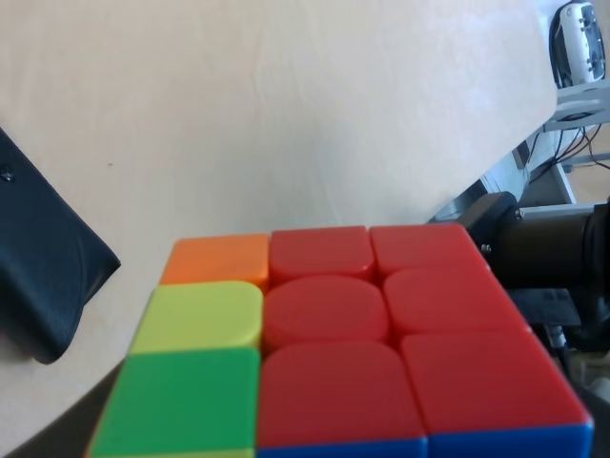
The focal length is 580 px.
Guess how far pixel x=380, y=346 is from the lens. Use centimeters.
8.2 centimeters, roughly.
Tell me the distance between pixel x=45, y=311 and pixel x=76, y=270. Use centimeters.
Looks like 3.0 centimeters.
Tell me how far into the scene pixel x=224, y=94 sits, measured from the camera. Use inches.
I'd say 16.9 inches.
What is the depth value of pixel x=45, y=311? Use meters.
0.302 meters.
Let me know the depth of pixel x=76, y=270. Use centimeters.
Depth: 32.4 centimeters.
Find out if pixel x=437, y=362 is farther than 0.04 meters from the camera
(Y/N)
Y
